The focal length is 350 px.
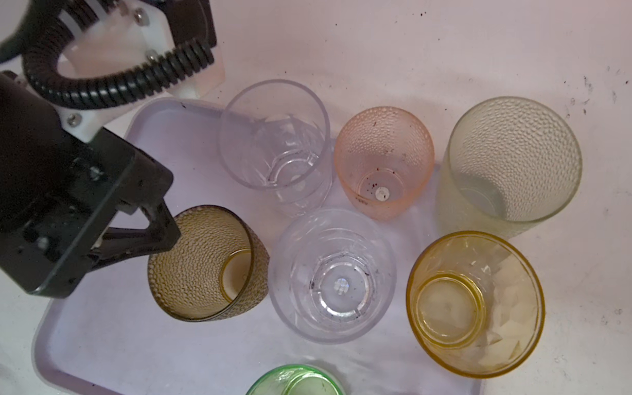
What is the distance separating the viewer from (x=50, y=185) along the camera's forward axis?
0.508ft

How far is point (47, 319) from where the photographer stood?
1.083ft

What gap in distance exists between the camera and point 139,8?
174mm

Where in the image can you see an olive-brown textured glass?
[206,265]

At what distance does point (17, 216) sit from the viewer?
151 millimetres

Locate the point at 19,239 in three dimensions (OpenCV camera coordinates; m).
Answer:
(-0.118, 0.017, 0.153)

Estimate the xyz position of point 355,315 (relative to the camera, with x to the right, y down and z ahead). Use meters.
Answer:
(0.035, 0.096, 0.287)

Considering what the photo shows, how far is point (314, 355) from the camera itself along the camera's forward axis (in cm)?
28.6

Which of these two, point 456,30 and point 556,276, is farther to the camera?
point 456,30

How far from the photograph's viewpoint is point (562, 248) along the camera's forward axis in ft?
0.925

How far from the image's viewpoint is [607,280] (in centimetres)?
26.7

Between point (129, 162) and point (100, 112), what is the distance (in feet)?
0.083

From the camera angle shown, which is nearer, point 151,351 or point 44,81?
point 44,81

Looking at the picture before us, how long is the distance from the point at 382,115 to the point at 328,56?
0.501ft

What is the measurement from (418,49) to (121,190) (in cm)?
32.5

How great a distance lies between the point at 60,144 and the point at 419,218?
253 millimetres

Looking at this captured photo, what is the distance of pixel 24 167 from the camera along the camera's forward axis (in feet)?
0.481

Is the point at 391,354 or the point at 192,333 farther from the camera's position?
the point at 192,333
